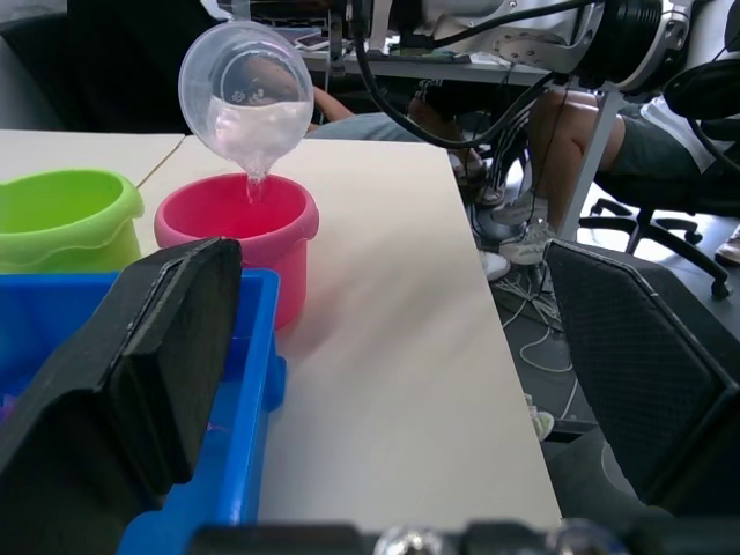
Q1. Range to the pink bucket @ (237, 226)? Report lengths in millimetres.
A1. The depth is 376 mm.

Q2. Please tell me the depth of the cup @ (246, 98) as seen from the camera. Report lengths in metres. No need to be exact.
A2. Close to 0.34 m.

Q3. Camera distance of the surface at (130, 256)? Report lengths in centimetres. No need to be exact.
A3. Close to 34 cm.

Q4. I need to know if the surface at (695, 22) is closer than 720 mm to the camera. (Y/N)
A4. Y

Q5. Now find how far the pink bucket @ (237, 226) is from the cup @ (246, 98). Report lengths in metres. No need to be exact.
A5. Best guess: 0.10 m.

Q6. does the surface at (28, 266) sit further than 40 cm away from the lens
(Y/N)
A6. N

